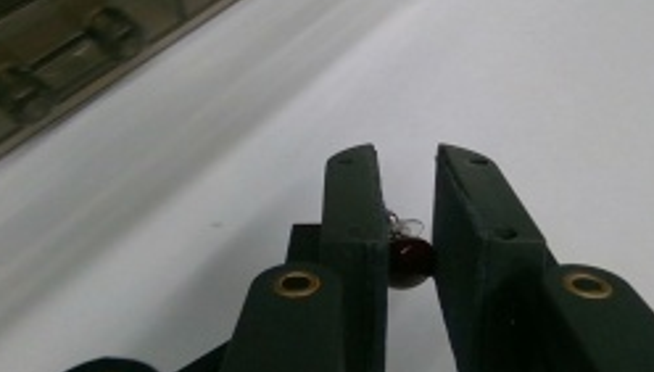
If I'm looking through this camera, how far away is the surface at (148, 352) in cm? The camera sees the surface at (148, 352) at a depth of 12.3 cm.
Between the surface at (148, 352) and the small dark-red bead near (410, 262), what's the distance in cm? A string stretched from the surface at (148, 352) to the small dark-red bead near (410, 262) would measure 6.2 cm.
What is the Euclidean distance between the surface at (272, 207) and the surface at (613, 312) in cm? The Euclidean distance from the surface at (272, 207) to the surface at (613, 312) measures 8.9 cm.
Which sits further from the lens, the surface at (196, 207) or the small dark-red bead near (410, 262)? Seen from the camera, of the small dark-red bead near (410, 262) and the surface at (196, 207) the further one is the surface at (196, 207).
